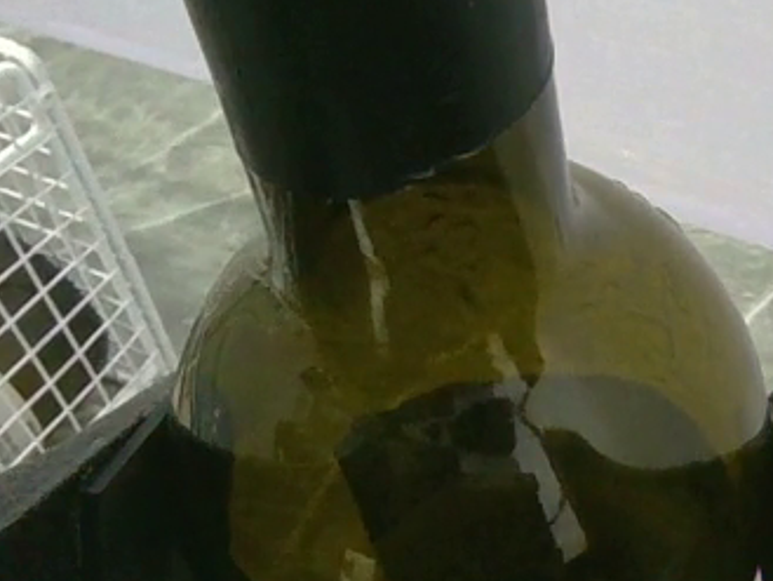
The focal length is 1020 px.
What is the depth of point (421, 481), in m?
0.101
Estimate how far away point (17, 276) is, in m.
0.300
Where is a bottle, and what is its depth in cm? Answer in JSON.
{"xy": [471, 422], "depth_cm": 10.1}
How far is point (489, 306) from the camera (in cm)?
9.9
